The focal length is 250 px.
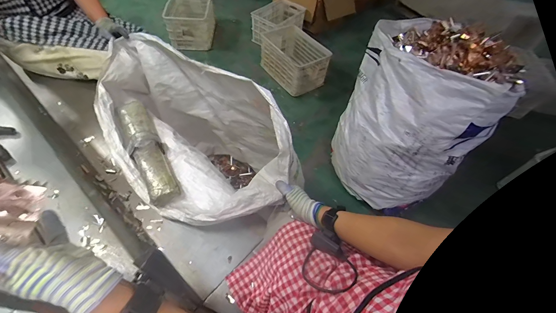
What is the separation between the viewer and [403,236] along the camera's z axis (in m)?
0.436

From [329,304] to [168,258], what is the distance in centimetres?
42.4

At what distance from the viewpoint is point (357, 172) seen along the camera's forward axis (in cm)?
127.1

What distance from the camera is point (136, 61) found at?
0.987 m

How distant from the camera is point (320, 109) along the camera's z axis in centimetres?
201.9

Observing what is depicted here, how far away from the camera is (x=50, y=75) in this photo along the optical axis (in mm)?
978

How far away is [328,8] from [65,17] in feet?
6.639

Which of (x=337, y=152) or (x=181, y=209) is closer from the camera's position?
(x=181, y=209)

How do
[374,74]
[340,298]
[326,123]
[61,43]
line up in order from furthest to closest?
[326,123], [374,74], [61,43], [340,298]

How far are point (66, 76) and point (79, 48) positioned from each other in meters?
0.130

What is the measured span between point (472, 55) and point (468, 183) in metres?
0.886

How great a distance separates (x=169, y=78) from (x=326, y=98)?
1302 millimetres

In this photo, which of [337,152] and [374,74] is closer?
[374,74]

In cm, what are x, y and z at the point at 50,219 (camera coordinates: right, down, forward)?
(-30.8, 8.5, 34.4)

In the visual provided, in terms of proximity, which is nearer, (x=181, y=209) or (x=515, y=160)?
(x=181, y=209)

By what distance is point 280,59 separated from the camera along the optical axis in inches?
75.63

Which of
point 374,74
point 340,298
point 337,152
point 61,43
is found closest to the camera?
point 340,298

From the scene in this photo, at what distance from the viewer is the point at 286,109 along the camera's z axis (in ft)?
6.765

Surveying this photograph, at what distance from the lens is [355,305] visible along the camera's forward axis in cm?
43.9

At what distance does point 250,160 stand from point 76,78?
2.508ft

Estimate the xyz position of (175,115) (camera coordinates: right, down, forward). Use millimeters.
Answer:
(-513, -206, 1270)

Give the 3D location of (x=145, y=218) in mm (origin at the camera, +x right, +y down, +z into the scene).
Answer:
(-367, 172, 704)

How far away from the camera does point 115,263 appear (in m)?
0.472
